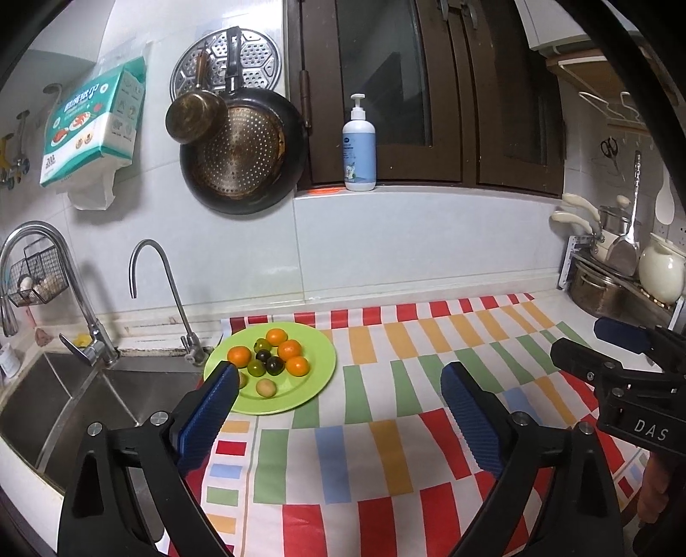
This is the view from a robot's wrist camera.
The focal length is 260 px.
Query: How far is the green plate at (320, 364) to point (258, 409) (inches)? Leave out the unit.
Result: 5
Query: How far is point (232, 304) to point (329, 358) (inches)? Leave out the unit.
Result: 10
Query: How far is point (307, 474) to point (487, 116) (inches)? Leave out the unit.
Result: 30
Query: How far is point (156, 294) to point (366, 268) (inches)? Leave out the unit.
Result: 18
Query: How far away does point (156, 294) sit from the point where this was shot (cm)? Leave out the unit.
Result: 49
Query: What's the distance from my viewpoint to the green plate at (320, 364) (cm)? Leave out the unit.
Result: 40
